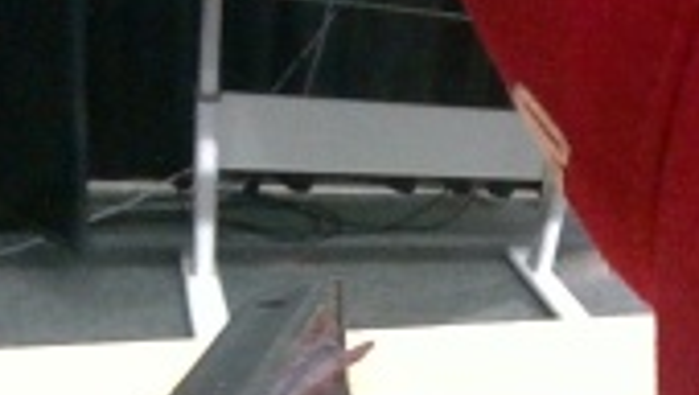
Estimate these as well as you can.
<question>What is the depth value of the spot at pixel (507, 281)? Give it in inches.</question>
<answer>approximately 77.8 in</answer>
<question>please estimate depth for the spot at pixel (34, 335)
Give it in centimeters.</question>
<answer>approximately 159.8 cm</answer>
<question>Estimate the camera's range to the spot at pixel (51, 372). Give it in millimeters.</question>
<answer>approximately 468 mm</answer>
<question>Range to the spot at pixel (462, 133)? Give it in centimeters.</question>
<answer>approximately 183.5 cm</answer>
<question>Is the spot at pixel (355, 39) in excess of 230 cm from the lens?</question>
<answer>no</answer>
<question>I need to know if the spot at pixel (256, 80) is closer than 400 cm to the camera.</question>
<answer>yes</answer>
